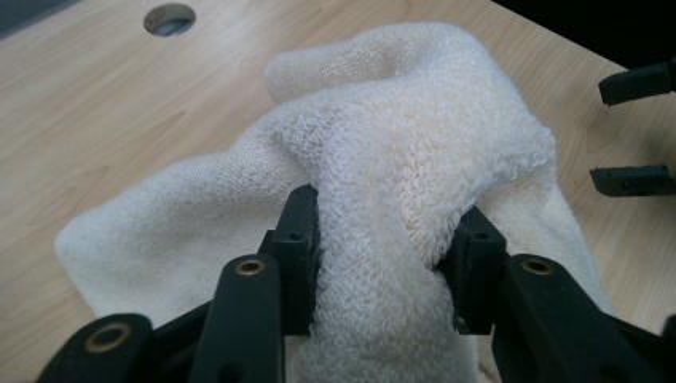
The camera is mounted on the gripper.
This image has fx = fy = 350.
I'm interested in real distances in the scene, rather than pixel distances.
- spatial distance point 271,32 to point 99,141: 18 cm
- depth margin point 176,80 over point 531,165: 19 cm
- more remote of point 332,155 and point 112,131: Point 112,131
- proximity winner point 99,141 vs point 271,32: Point 99,141
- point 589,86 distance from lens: 32 cm
